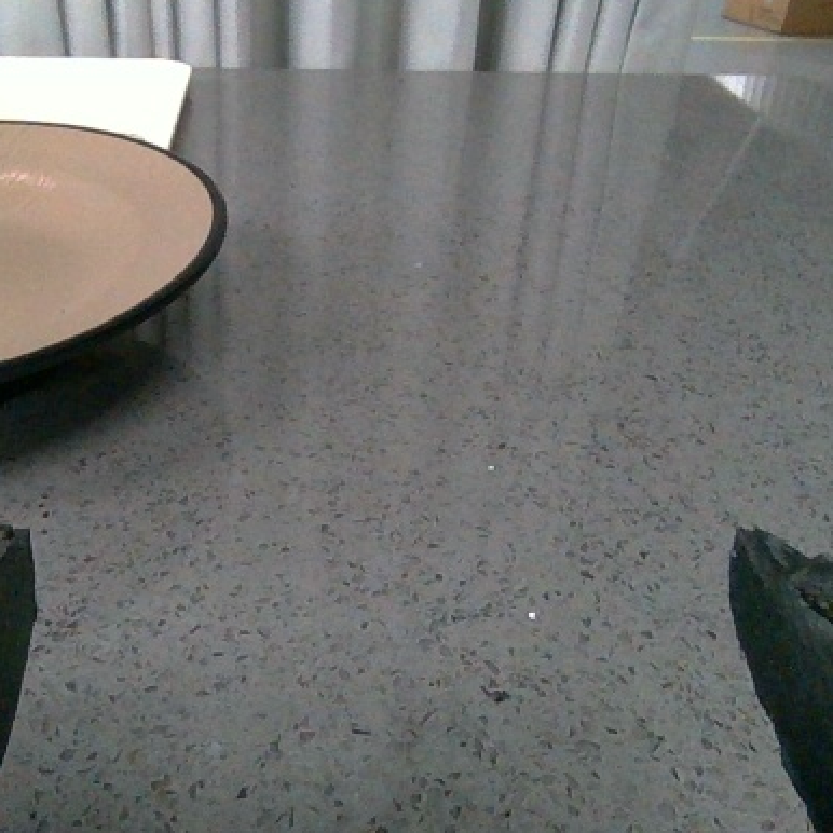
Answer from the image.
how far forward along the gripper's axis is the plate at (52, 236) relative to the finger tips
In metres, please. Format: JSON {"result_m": 0.232}
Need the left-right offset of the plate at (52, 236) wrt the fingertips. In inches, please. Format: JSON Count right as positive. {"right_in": -3.9}
